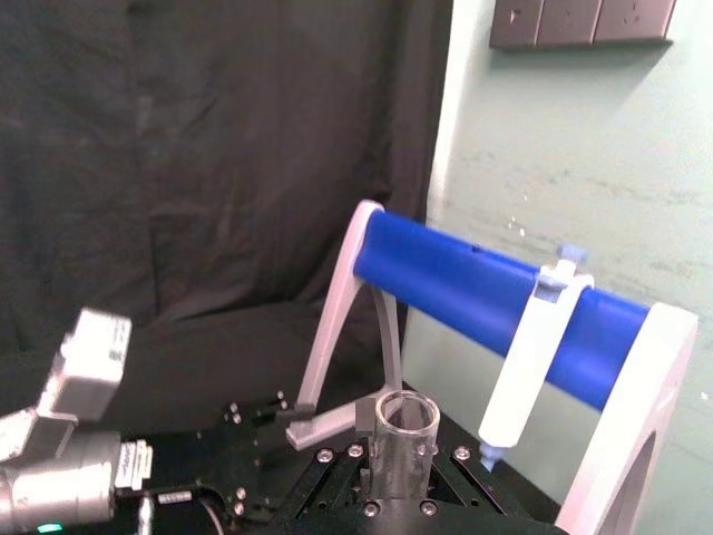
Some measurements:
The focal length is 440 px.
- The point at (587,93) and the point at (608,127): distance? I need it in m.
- About 0.061 meters
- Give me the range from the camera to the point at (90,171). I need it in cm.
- About 59.1 centimeters
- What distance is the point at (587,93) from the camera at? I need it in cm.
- About 63.8 centimeters
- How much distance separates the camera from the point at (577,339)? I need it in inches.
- About 11.1 inches
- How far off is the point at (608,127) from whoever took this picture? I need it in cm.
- About 62.5 centimeters
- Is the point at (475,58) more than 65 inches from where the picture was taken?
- No
